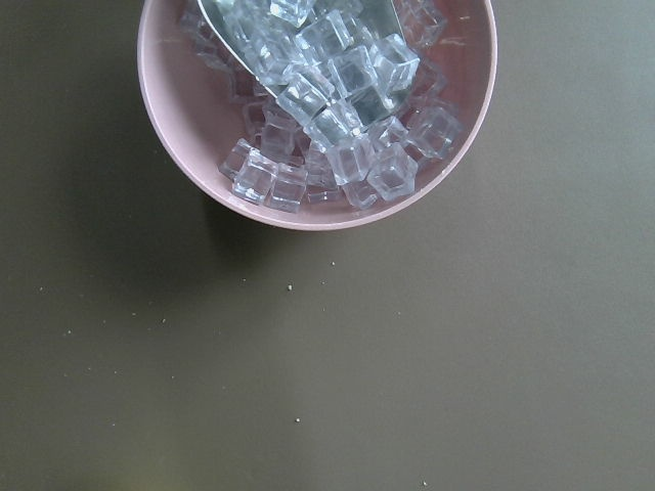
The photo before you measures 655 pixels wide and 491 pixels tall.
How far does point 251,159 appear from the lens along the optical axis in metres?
0.290

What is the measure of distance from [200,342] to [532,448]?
0.264 meters

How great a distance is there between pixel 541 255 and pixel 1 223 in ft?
1.354

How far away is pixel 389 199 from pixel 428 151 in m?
0.038

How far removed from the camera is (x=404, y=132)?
287mm

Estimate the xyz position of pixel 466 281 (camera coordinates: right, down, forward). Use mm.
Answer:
(104, 29, 357)

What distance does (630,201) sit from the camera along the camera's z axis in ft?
1.165

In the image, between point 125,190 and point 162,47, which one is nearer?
point 162,47

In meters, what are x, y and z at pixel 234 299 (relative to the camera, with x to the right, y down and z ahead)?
(-0.071, 0.042, 0.360)

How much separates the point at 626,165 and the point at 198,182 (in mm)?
312

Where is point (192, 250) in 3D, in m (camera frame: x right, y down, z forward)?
(-0.104, 0.005, 0.361)

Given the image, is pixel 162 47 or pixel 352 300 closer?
pixel 162 47

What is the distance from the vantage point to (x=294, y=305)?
0.359 m

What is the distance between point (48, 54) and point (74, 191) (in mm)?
108

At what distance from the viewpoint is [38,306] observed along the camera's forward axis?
0.362 metres

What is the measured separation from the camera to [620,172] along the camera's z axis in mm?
355

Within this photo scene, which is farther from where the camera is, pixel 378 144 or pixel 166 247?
pixel 166 247

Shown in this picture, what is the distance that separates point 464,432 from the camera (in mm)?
357

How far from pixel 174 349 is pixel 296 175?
0.168m

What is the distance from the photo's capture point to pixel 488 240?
1.172ft

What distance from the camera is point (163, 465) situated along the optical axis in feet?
1.180
